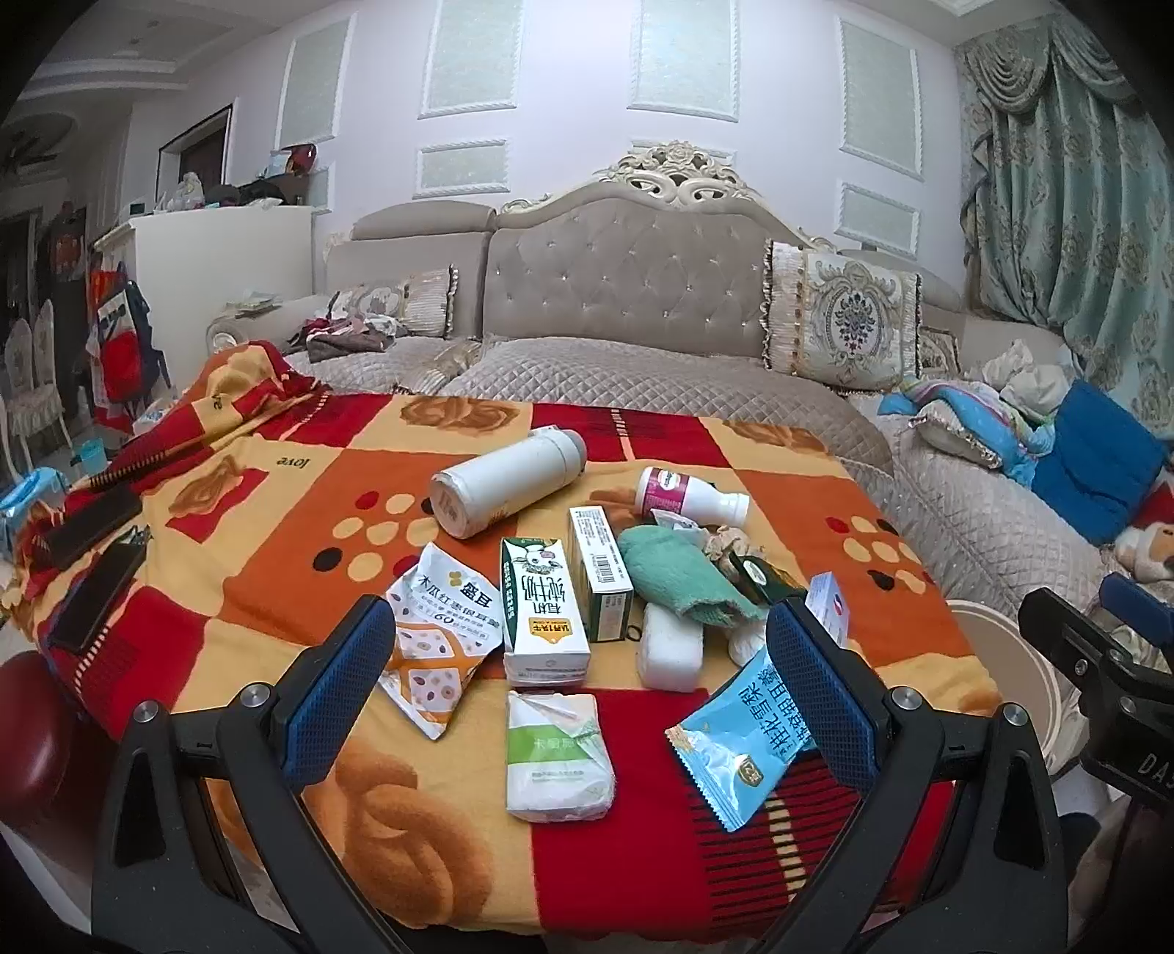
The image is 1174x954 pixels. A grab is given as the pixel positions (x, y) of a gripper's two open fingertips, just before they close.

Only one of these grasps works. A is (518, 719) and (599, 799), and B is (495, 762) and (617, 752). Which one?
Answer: B

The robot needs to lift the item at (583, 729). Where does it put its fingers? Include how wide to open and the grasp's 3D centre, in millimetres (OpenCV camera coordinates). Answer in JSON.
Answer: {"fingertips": [[489, 760], [626, 757]], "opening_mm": 77, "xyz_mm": [-13, 156, 215]}

